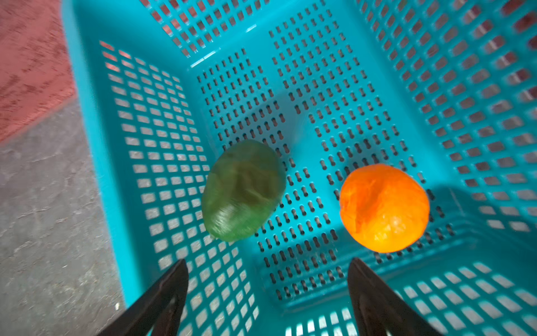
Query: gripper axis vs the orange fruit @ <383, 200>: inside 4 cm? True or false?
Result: false
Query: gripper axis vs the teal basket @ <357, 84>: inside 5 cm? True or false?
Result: false
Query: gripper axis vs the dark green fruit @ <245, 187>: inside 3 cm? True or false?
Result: true
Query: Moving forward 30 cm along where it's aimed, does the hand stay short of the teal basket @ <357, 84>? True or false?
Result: false
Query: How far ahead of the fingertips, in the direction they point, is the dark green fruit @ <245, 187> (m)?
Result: approximately 0.055 m
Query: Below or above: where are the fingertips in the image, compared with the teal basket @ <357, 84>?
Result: below
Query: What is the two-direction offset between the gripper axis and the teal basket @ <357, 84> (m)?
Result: 0.095 m to the right / 0.068 m up
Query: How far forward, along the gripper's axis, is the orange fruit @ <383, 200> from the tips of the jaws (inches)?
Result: approximately 1.6 in
